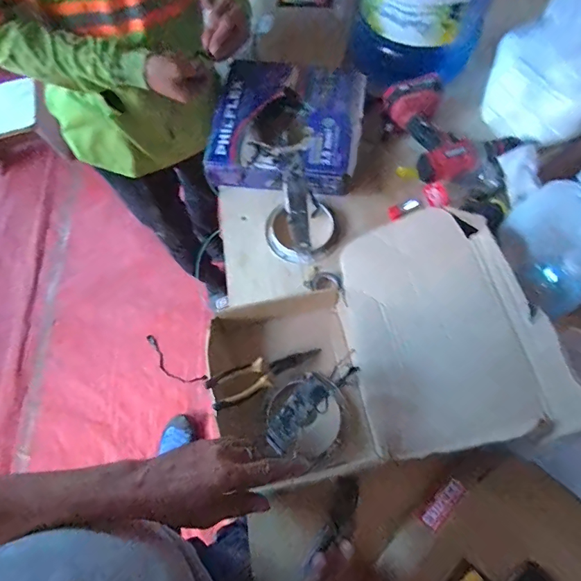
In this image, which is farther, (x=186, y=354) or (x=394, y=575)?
(x=186, y=354)

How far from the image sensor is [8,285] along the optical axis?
1.94 metres

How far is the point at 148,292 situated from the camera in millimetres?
1657

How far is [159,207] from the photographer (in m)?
1.02

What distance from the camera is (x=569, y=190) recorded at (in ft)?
2.16

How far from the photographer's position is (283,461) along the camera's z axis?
0.60m

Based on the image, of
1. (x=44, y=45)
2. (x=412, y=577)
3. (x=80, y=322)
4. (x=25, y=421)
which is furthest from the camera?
(x=80, y=322)

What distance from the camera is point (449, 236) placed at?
59.7cm

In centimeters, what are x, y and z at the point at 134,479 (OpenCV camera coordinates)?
(-15.8, 19.1, 40.8)

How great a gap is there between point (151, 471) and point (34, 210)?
191.0cm

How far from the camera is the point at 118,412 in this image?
1505 mm

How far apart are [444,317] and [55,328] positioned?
5.243 feet

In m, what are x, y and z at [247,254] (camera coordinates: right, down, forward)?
(-0.084, -0.071, 0.793)

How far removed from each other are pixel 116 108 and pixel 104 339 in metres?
1.10

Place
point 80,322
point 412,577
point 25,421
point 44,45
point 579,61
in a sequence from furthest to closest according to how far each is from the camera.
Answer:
point 80,322, point 25,421, point 579,61, point 44,45, point 412,577

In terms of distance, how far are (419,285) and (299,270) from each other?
0.23m

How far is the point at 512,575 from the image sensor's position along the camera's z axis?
1.563ft

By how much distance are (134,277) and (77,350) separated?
0.36m

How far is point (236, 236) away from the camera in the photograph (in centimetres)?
80.1

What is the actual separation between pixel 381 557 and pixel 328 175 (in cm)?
61.3

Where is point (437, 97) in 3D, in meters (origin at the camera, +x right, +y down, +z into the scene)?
(0.292, -0.385, 0.805)

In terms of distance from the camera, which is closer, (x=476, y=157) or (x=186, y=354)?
(x=476, y=157)

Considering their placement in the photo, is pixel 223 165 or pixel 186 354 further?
pixel 186 354
